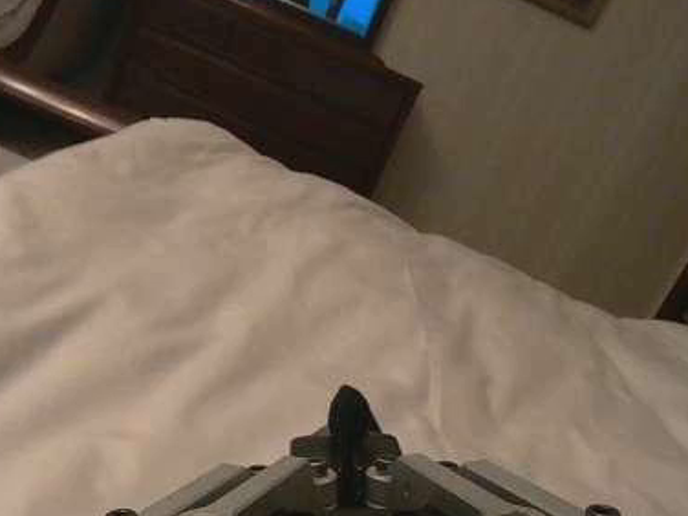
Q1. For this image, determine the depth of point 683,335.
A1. 4.7 feet

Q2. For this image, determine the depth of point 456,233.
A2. 11.4 feet

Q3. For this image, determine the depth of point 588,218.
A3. 11.4 feet

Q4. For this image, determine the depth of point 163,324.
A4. 1.8 feet

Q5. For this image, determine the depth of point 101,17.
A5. 9.2 feet

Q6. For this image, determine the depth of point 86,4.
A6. 8.7 feet

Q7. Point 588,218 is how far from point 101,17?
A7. 7.6 feet

